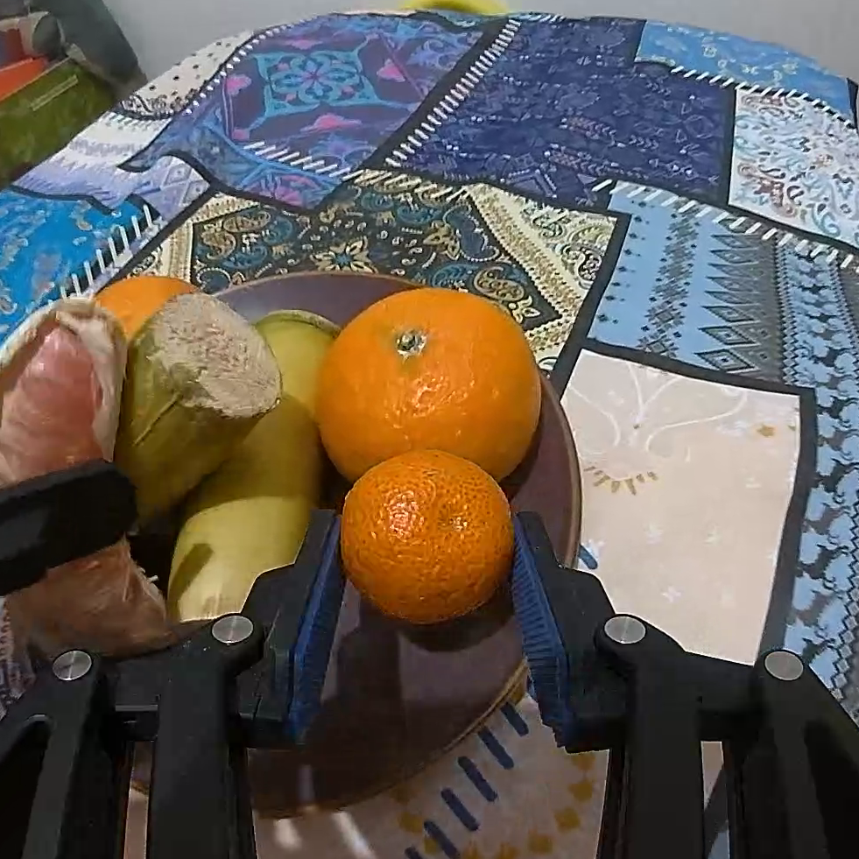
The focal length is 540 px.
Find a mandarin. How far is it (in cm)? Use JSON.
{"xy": [425, 522], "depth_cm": 10.2}
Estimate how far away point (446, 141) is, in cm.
32.5
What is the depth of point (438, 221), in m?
0.273
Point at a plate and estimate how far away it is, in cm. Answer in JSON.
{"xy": [405, 692], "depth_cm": 12.0}
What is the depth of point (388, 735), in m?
0.110
